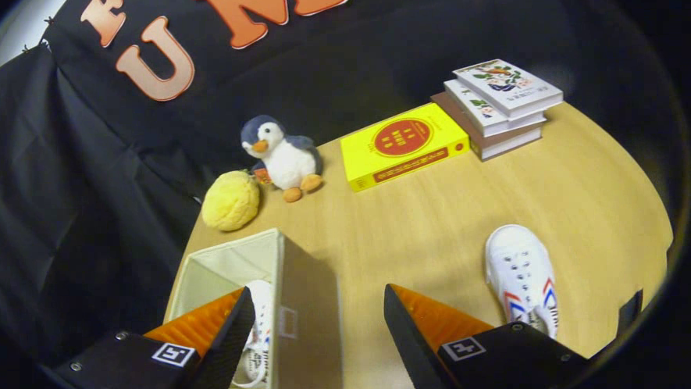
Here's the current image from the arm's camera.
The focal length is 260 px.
How much further away from here is the yellow plush ball near (232, 201) than the beige fabric storage box near (300, 310)? Answer in a sentence.

Along the optical axis, the yellow plush ball near (232, 201) lies beyond the beige fabric storage box near (300, 310) by 307 mm.

How much further away from here is the yellow book near (404, 144) than point (464, 233)? Answer in a sentence.

Along the optical axis, the yellow book near (404, 144) lies beyond point (464, 233) by 154 mm.

For my depth test, please say which of point (479, 174) and the penguin toy near (283, 158) is the farther object. Answer in a sentence.

Checking point (479, 174) against the penguin toy near (283, 158), the farther from the camera turns out to be the penguin toy near (283, 158).

